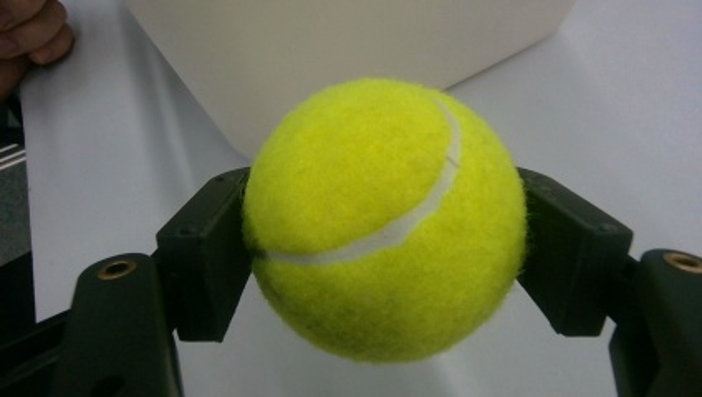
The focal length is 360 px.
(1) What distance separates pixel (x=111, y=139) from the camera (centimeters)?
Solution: ~24.5 centimeters
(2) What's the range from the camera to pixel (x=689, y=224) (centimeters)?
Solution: ~18.6 centimeters
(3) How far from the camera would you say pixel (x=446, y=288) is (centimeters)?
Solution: ~6.7 centimeters
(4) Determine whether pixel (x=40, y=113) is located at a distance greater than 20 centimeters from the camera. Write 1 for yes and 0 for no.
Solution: 1
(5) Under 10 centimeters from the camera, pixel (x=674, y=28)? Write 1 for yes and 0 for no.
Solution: 0
